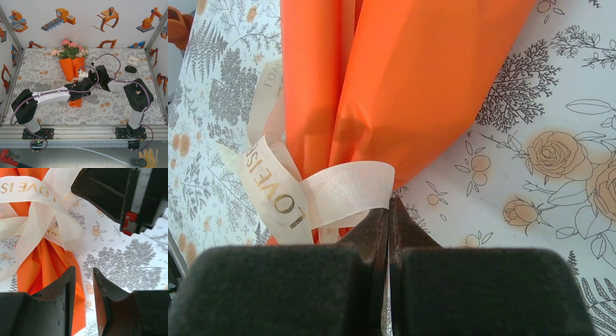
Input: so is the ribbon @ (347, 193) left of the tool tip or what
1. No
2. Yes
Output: 2. Yes
